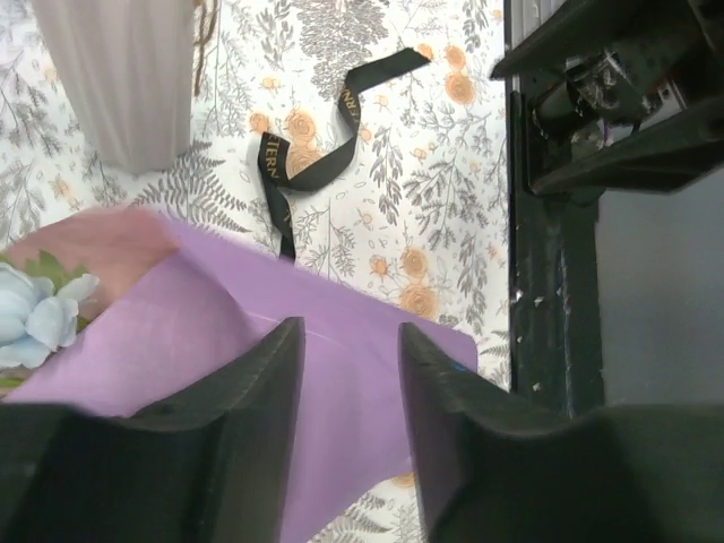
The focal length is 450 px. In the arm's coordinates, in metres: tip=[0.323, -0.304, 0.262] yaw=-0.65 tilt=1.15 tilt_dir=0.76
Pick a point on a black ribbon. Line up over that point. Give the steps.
Black ribbon: at (373, 74)
Spot straight below the gripper: (253, 362)
Gap right in the image ~ 0.105 m
Gap up in the image ~ 0.298 m
Image right, in the arm's axes = (cos(yaw), sin(yaw)) = (cos(-0.65), sin(-0.65)) = (0.796, -0.605)
Image up, in the arm's axes = (-sin(yaw), cos(yaw)) = (0.605, 0.796)
Move = gap right * image right + gap up * image up = 0.105 * (0.796, -0.605) + 0.298 * (0.605, 0.796) = (0.264, 0.174) m
Goal = tip + move = (0.323, -0.304) + (0.264, 0.174) = (0.587, -0.130) m
Distance to move = sqrt(0.264**2 + 0.174**2) = 0.316 m
Lined up before the move (within 0.02 m)? 0.316 >= 0.02, so no
